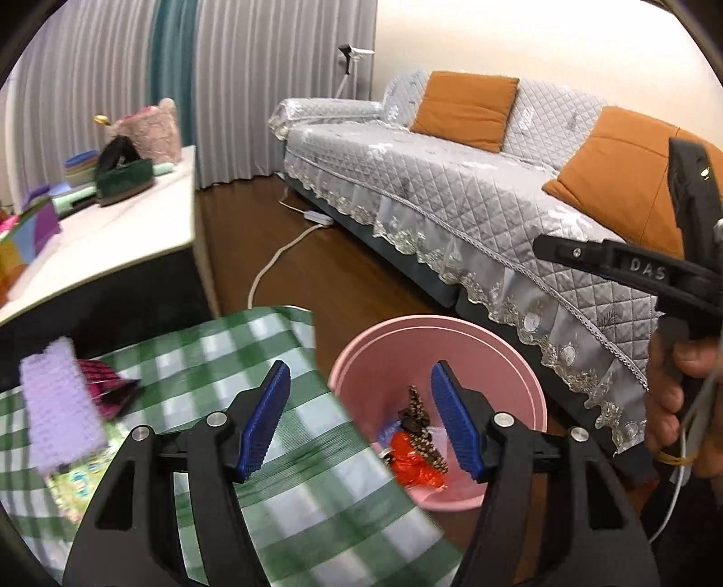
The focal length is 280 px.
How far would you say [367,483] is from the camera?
16.4 centimetres

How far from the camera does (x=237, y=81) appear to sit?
4.415ft

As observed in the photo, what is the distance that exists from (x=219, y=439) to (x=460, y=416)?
0.075 m

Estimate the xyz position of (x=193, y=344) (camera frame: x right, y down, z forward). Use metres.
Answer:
(-0.176, 0.052, 0.250)

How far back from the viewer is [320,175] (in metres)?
1.091

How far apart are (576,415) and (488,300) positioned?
1.121ft

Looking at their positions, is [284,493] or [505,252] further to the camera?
[505,252]

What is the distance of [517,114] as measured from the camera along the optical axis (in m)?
0.874

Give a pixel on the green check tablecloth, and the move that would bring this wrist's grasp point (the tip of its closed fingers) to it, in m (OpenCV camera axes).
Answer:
(280, 473), offset (-0.058, 0.095, 0.034)

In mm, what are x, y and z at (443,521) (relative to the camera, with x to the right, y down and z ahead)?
(144, 398, 351)

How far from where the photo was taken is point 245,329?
275mm

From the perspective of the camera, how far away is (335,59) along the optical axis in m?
1.561

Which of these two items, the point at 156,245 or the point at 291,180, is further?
the point at 291,180

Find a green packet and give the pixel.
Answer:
(76, 483)

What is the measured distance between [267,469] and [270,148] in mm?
2134

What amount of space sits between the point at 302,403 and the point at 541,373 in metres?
0.525

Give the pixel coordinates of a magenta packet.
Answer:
(105,388)

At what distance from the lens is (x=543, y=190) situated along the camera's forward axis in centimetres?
48.7

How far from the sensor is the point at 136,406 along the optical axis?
0.592 feet

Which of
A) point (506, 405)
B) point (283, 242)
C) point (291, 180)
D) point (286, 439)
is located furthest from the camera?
point (291, 180)

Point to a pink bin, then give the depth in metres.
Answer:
(497, 342), 0.331 metres
